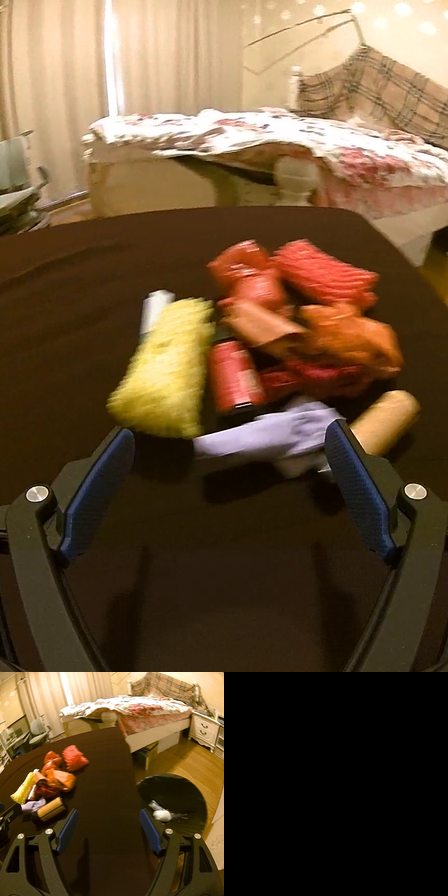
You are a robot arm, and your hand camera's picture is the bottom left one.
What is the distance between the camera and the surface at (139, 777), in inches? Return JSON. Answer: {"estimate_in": 38.8}
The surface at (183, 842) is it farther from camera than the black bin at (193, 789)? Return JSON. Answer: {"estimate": false}
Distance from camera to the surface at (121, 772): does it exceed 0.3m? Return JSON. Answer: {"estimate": false}
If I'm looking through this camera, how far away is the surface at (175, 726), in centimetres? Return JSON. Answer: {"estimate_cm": 102.0}
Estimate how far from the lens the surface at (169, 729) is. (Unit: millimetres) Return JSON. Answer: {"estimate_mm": 988}
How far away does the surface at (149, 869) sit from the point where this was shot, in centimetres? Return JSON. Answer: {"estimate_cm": 8.8}
